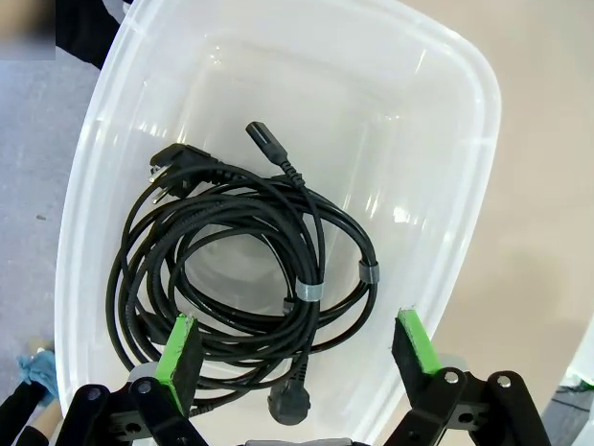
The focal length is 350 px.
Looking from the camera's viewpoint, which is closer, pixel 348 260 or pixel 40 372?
pixel 348 260

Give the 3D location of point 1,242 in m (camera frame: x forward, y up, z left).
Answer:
(1.069, -0.071, 1.231)

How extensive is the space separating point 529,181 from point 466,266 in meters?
0.114

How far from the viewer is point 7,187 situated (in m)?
1.037

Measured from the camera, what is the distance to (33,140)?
1021 millimetres

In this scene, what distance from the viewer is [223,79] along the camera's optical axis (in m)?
0.248

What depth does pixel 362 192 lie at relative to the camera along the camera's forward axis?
0.911 ft

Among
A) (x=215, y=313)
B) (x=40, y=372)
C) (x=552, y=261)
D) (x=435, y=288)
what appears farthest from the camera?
(x=40, y=372)

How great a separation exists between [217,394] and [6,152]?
1375 millimetres

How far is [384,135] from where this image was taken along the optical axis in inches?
10.72

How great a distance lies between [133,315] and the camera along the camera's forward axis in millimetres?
209

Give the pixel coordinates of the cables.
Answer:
[241, 272]

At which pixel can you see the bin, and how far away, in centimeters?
[471,90], 17.3 centimeters

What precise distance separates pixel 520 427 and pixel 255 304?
23.6 centimetres

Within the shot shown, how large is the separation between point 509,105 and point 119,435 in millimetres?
381

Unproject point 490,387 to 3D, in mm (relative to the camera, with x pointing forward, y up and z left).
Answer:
(87, -50, -59)

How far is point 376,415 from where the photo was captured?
0.196 m

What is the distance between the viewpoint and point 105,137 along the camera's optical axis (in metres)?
0.163

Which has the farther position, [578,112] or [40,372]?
[40,372]
